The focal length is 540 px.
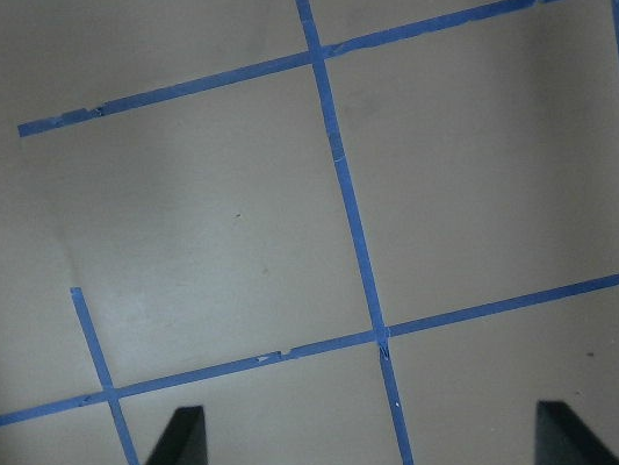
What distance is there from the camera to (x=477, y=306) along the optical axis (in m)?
0.465

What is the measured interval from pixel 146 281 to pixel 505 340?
316 millimetres

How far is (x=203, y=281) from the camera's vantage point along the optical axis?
46.9 cm

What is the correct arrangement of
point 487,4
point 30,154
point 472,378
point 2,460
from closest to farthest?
point 487,4 < point 30,154 < point 472,378 < point 2,460

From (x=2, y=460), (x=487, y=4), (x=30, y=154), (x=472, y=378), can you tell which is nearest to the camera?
(x=487, y=4)

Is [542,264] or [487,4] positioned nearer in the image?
[487,4]

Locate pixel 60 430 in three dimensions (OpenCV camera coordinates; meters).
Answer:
(-0.226, 0.181, 0.502)

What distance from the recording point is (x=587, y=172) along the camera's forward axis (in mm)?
437

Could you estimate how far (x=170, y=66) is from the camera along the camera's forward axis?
16.99 inches

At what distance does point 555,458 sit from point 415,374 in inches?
14.12

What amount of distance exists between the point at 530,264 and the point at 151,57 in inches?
14.01

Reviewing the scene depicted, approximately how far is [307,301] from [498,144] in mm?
207

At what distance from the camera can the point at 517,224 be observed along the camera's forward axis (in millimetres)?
449

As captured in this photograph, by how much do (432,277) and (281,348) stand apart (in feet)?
0.478

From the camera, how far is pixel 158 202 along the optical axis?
45.5 centimetres

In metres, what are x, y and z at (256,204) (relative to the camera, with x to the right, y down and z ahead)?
(-0.045, -0.024, 0.453)

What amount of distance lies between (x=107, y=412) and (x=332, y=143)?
0.315 meters

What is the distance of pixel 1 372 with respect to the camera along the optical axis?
0.492 metres

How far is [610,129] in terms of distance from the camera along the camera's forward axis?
429 millimetres

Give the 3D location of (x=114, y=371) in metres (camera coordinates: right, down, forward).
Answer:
(-0.173, 0.123, 0.489)

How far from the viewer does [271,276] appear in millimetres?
466

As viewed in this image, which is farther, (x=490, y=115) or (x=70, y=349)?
(x=70, y=349)

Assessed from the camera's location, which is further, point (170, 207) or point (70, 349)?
point (70, 349)
